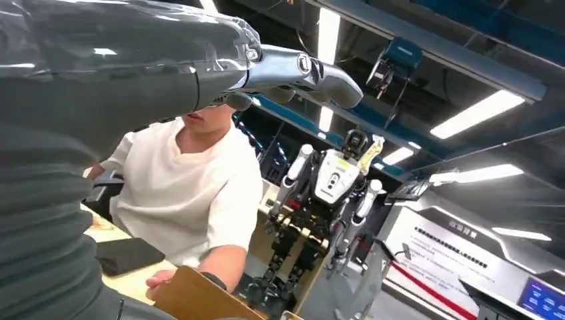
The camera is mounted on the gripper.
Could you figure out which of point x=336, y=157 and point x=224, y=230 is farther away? point x=336, y=157
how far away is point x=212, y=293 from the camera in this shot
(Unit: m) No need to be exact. 0.28 m
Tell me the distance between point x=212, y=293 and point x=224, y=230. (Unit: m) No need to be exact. 0.45 m
